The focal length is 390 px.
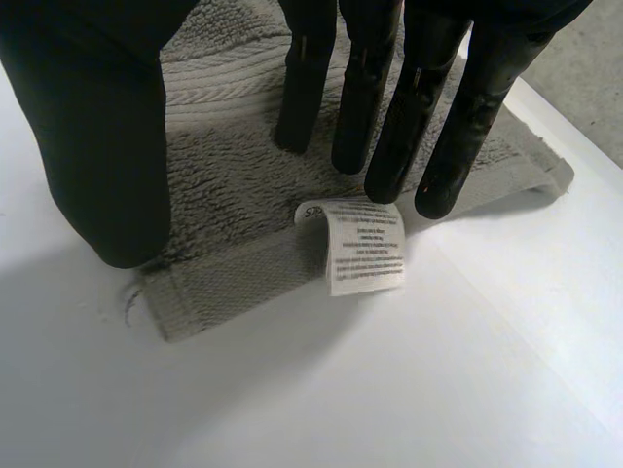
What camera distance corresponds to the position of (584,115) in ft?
1.849

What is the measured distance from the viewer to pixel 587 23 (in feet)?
1.728

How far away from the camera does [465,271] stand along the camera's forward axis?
0.325 metres

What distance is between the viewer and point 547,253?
37.8 centimetres

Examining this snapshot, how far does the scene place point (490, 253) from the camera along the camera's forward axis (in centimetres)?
34.5

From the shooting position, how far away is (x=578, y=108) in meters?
0.565

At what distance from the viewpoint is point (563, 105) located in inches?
22.60

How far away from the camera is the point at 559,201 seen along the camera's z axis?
43.3 centimetres

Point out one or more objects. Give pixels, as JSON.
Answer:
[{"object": "white label", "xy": [365, 245]}]
